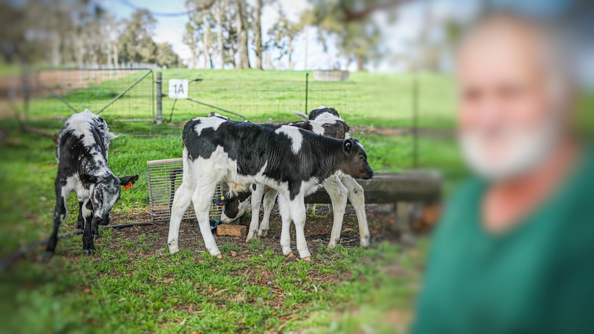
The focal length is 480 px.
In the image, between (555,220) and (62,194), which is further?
(62,194)

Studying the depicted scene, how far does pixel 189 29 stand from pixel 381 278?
12.4ft

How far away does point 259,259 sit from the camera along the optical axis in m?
8.38

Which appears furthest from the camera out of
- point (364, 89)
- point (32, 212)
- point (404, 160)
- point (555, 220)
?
point (364, 89)

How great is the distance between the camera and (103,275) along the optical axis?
23.6ft

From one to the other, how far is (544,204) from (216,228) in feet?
29.8

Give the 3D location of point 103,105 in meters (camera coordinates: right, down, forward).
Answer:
(-2.89, -0.93, 7.24)

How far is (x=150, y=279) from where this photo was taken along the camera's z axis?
739cm

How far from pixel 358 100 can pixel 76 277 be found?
14.8 ft

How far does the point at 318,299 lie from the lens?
6668 mm

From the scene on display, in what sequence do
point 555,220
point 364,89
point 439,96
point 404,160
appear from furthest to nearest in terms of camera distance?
point 364,89, point 404,160, point 439,96, point 555,220

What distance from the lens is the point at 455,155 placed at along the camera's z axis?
1.93m

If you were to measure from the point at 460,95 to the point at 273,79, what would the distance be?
5733 mm

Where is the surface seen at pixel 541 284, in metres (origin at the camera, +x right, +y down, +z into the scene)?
(0.75, 0.36, 1.50)

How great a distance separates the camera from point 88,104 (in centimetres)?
649

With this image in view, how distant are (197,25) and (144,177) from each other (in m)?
7.54

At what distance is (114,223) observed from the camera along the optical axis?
33.9 feet

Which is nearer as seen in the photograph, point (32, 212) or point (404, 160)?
point (404, 160)

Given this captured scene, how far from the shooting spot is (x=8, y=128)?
329cm

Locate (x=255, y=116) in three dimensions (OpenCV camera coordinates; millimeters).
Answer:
(-993, -1214, 11539)

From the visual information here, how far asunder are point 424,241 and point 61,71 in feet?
10.3

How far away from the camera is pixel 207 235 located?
28.2ft

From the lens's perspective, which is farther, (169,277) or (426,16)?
(169,277)
